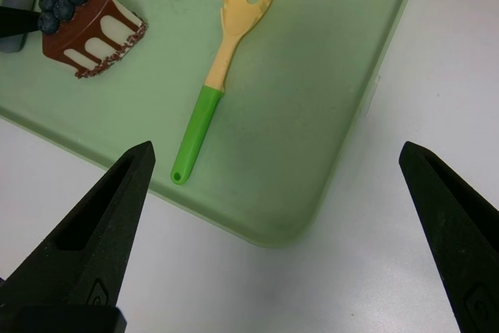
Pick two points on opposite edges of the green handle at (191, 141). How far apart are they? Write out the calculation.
Physical size ≈ 7.7 cm
Endpoints: (175, 183), (213, 88)
Size in pixels = √((213 − 175)² + (183 − 88)²) = 102 px
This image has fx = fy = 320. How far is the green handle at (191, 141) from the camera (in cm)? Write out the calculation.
Depth = focal length × physical size / size in pixels = 320 × 7.7 / 102 = 24.2 cm
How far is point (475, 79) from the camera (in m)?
0.21
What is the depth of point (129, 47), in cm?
27.0
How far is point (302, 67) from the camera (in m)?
0.23
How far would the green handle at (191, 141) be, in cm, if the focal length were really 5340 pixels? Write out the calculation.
Depth = focal length × physical size / size in pixels = 5340 × 7.7 / 102 = 403.1 cm
